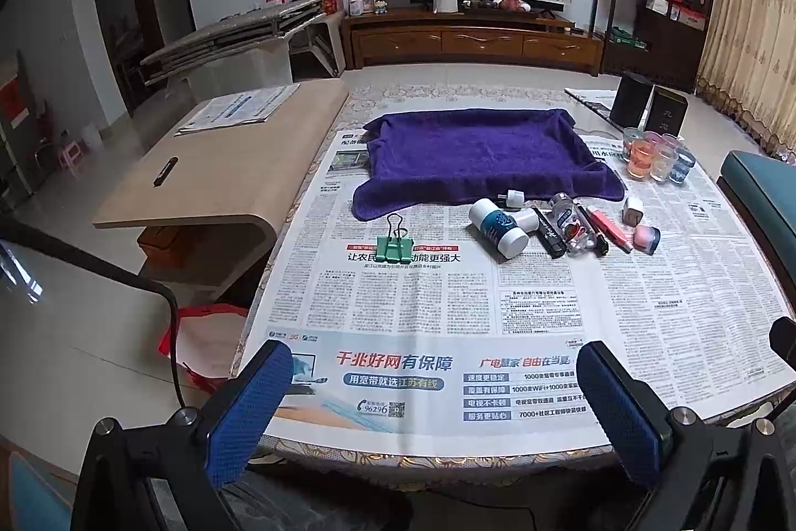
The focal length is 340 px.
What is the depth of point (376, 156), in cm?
47.3
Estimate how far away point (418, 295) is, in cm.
35.0
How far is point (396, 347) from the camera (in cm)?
31.0
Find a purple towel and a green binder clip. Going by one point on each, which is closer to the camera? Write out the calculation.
Purple towel: pixel (445, 156), depth ≈ 51.8 cm
Green binder clip: pixel (393, 248), depth ≈ 39.0 cm
Comparison: 39.0 < 51.8
Closer: green binder clip
